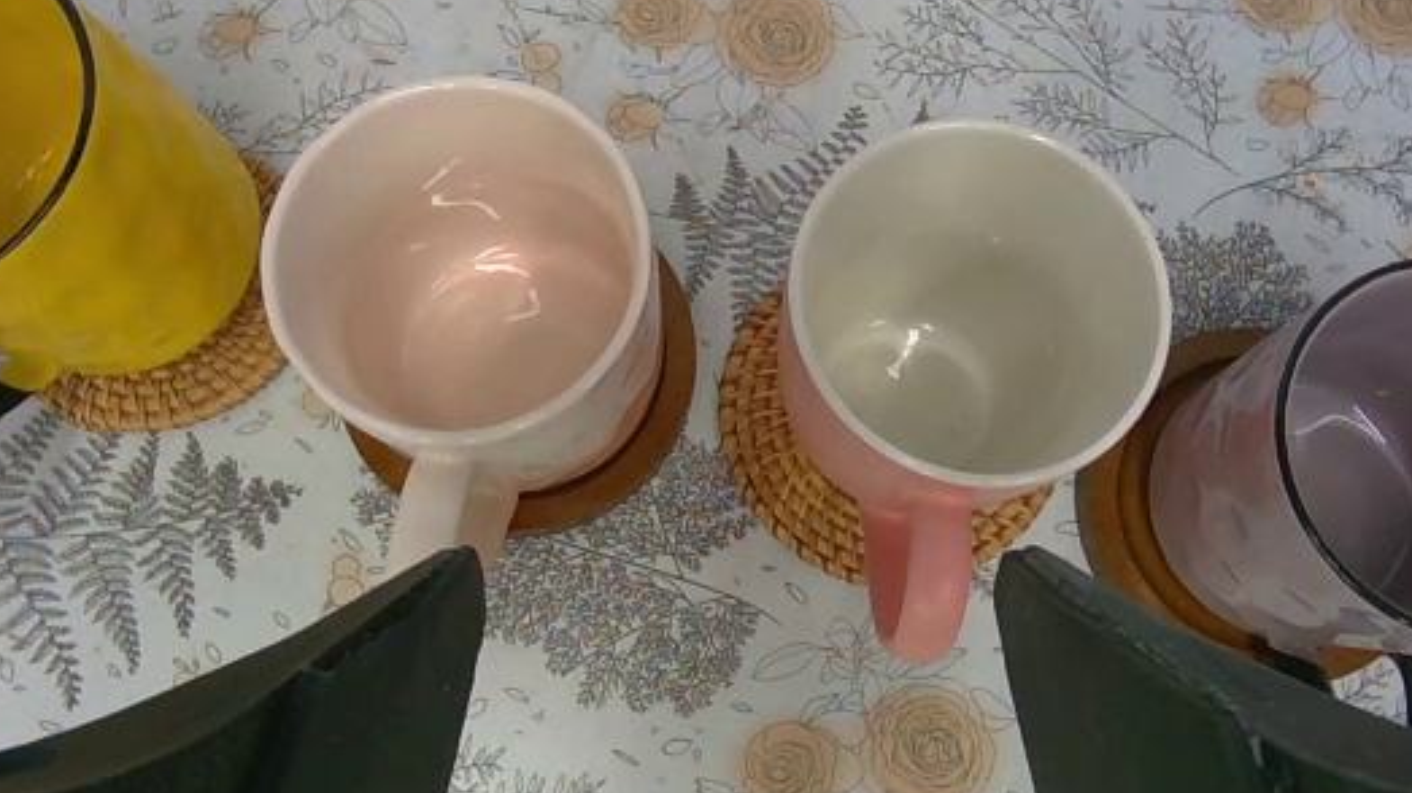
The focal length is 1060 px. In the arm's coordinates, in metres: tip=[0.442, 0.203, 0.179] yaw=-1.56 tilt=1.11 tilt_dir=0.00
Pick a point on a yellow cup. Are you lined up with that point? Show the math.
Yellow cup: pixel (66, 222)
Spot straight below the gripper: (735, 639)
Offset right in the image ~ -0.147 m
Offset up in the image ~ 0.085 m
Image right, in the arm's axes = (cos(yaw), sin(yaw)) = (cos(-1.56), sin(-1.56)) = (0.011, -1.000)
Image up, in the arm's axes = (-sin(yaw), cos(yaw)) = (1.000, 0.011)
Move = offset right * image right + offset up * image up = -0.147 * (0.011, -1.000) + 0.085 * (1.000, 0.011) = (0.083, 0.148) m
New position = tip + move = (0.442, 0.203) + (0.083, 0.148) = (0.525, 0.351) m
Distance to move = sqrt(0.083**2 + 0.148**2) = 0.170 m
Lined up (within 0.02 m)? 0.170 >= 0.02, so no
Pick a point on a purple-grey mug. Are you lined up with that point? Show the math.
Purple-grey mug: pixel (1378, 484)
Spot straight below the gripper: (735, 639)
Offset right in the image ~ 0.189 m
Offset up in the image ~ 0.043 m
Image right, in the arm's axes = (cos(yaw), sin(yaw)) = (cos(-1.56), sin(-1.56)) = (0.011, -1.000)
Image up, in the arm's axes = (-sin(yaw), cos(yaw)) = (1.000, 0.011)
Move = offset right * image right + offset up * image up = 0.189 * (0.011, -1.000) + 0.043 * (1.000, 0.011) = (0.045, -0.189) m
New position = tip + move = (0.442, 0.203) + (0.045, -0.189) = (0.487, 0.014) m
Distance to move = sqrt(0.045**2 + (-0.189)**2) = 0.194 m
Lined up (within 0.02 m)? 0.194 >= 0.02, so no
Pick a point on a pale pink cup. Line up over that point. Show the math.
Pale pink cup: pixel (978, 322)
Spot straight below the gripper: (735, 639)
Offset right in the image ~ 0.071 m
Offset up in the image ~ 0.089 m
Image right, in the arm's axes = (cos(yaw), sin(yaw)) = (cos(-1.56), sin(-1.56)) = (0.011, -1.000)
Image up, in the arm's axes = (-sin(yaw), cos(yaw)) = (1.000, 0.011)
Move = offset right * image right + offset up * image up = 0.071 * (0.011, -1.000) + 0.089 * (1.000, 0.011) = (0.090, -0.070) m
New position = tip + move = (0.442, 0.203) + (0.090, -0.070) = (0.532, 0.133) m
Distance to move = sqrt(0.090**2 + (-0.070)**2) = 0.114 m
Lined up to begin with (within 0.02 m)? 0.114 >= 0.02, so no
